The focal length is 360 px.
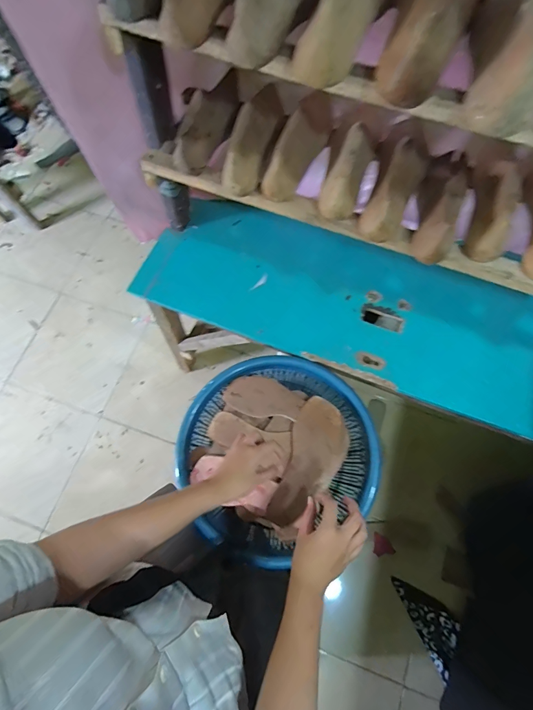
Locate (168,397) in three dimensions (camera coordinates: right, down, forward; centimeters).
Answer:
(-35.7, 15.4, 132.6)

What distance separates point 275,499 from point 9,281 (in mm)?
1460

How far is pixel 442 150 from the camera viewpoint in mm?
611

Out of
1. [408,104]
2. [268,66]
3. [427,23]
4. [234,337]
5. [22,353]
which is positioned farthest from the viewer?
[22,353]

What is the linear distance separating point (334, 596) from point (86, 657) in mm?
1103

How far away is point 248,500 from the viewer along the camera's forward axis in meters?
0.661

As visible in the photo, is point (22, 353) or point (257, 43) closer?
point (257, 43)

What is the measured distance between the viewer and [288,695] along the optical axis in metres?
0.378

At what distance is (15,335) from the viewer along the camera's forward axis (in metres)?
1.400

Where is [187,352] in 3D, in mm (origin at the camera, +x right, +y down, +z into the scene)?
(-250, -7, 1149)

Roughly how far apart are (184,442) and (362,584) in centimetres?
82.5

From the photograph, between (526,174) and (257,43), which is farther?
(526,174)

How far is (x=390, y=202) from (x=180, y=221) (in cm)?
51.0

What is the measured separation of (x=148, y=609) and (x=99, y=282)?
4.451ft

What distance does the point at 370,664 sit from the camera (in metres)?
1.041

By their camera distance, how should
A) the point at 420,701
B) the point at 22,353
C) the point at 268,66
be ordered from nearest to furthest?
the point at 268,66 < the point at 420,701 < the point at 22,353

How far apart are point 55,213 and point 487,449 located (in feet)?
6.287

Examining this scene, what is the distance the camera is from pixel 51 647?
23.5 cm

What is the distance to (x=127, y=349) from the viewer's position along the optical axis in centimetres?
139.5

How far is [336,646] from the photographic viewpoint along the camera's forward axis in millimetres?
1073

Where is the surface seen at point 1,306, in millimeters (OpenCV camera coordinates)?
(-1042, -190, 1430)

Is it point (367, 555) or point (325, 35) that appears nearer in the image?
point (325, 35)

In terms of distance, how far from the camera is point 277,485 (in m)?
0.667
